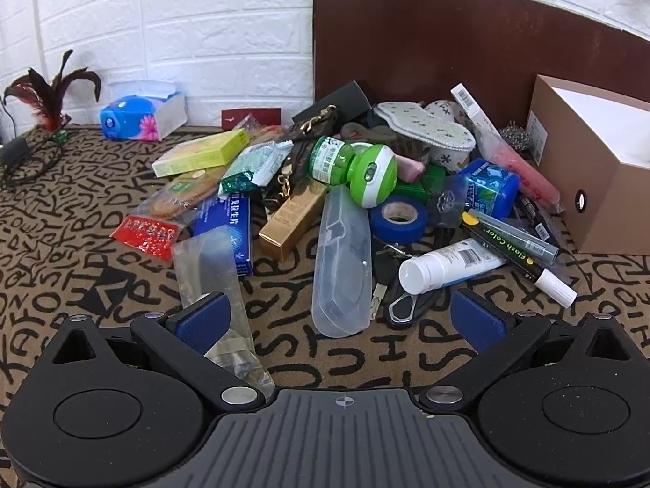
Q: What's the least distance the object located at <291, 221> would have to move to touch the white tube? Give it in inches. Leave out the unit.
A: 3.8
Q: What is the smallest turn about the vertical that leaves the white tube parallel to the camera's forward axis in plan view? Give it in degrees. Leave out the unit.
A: 65
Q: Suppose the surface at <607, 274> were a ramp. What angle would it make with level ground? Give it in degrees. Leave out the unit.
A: 0
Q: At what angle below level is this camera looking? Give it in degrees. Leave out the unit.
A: 43
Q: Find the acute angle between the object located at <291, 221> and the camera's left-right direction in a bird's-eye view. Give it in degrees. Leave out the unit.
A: 59
